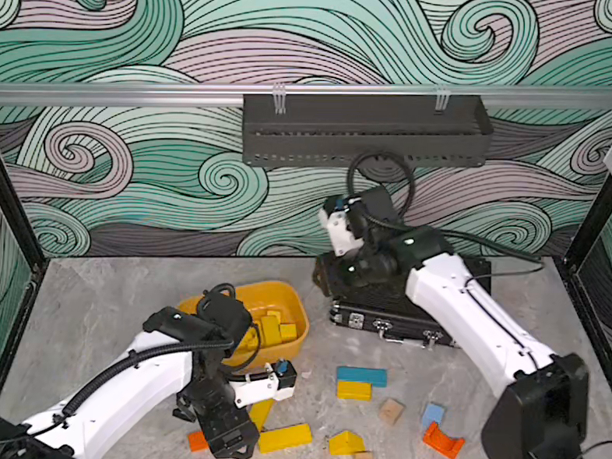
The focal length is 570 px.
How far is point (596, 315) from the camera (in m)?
1.199
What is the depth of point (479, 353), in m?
0.612
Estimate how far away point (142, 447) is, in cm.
95.5
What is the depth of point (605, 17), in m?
0.885
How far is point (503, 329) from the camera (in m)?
0.604
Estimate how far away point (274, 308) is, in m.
1.126
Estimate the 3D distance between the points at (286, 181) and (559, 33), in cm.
52.6
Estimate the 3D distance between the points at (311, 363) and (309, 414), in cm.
10.4
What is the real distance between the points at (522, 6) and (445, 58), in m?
0.130
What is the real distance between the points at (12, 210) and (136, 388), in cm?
77.7
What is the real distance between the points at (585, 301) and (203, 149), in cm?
87.4
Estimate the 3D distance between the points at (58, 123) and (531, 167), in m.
0.901
